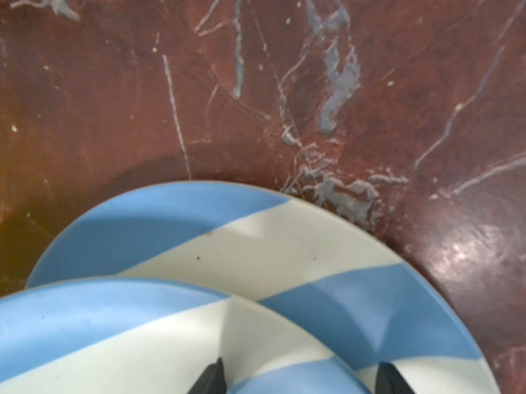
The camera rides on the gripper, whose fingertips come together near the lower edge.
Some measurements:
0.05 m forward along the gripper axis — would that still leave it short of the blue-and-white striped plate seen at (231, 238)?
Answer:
no
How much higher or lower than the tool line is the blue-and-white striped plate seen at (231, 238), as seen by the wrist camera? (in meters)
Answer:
up by 0.033 m
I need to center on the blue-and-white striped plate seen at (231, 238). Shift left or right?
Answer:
left
